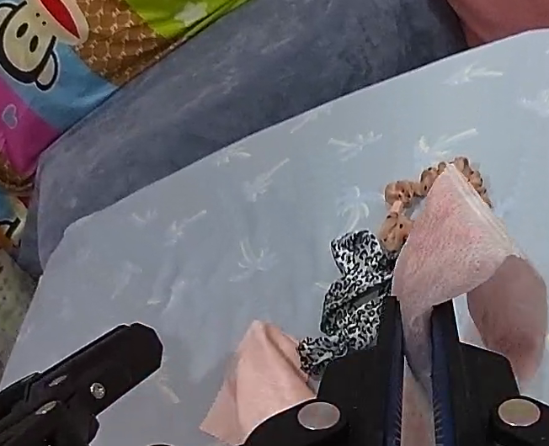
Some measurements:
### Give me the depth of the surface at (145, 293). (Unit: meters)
Estimated at 0.463m.

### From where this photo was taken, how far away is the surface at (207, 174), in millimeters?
Looks like 546mm.

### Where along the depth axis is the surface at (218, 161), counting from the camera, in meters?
The depth is 0.559m.

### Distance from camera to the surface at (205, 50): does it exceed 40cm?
Yes.

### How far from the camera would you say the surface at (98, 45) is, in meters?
I'd say 0.934m.

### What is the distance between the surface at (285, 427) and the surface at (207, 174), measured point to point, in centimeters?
Approximately 47.9cm.

